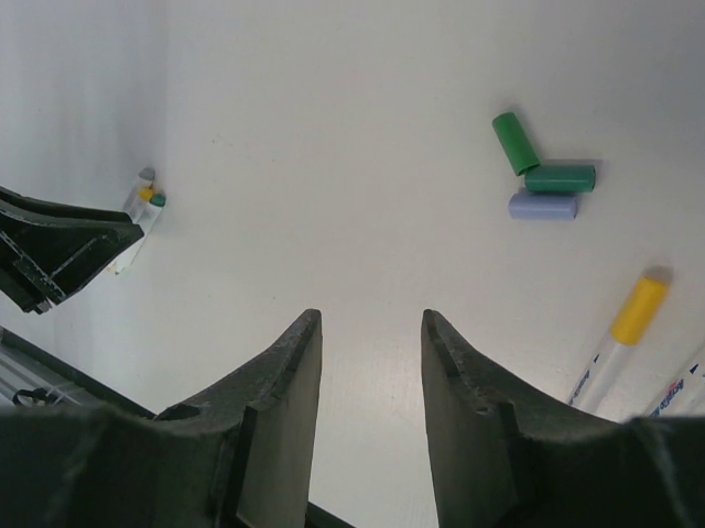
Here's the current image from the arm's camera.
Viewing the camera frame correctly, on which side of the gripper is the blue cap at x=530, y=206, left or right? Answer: right
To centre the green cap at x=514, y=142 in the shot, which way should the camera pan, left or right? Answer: right
